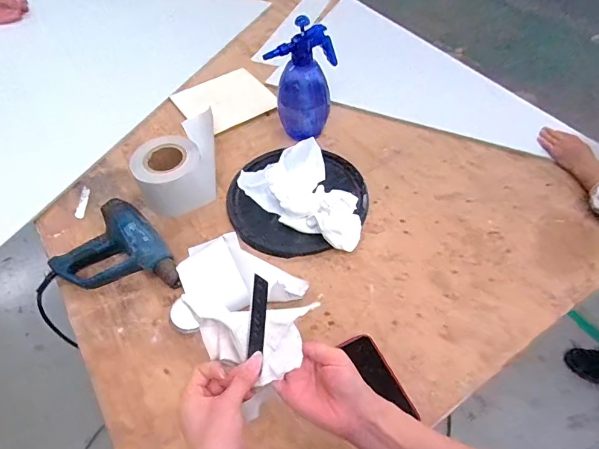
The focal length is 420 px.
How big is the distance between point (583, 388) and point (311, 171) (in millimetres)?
1213

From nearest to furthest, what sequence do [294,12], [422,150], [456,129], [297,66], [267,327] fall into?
[267,327] → [297,66] → [422,150] → [456,129] → [294,12]

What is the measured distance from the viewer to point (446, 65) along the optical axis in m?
1.25

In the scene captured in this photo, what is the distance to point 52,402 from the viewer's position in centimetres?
141.3

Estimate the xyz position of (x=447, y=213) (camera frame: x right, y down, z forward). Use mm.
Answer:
(332, -24, 931)

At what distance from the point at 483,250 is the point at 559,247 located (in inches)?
6.45

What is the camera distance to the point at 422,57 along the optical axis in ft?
4.22

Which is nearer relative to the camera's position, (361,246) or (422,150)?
(361,246)

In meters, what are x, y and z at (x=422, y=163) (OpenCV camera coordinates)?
(0.302, -0.150, 1.018)

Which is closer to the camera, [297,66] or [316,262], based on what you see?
[316,262]

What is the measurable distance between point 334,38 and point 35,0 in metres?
1.15

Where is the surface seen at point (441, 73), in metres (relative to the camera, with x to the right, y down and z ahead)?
(0.433, -0.461, 1.269)

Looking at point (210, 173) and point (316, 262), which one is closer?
point (316, 262)

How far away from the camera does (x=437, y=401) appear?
0.67 metres

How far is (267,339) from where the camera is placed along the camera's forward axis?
43.4 cm

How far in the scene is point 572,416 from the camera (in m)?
1.36

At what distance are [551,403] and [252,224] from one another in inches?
48.78

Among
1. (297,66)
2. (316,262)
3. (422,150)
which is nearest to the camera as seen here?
(316,262)

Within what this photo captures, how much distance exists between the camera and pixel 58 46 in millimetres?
1401

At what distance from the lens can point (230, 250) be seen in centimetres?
80.8

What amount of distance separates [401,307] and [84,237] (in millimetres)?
688

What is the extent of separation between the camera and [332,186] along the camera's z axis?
3.124 feet

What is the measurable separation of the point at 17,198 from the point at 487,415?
1564 millimetres
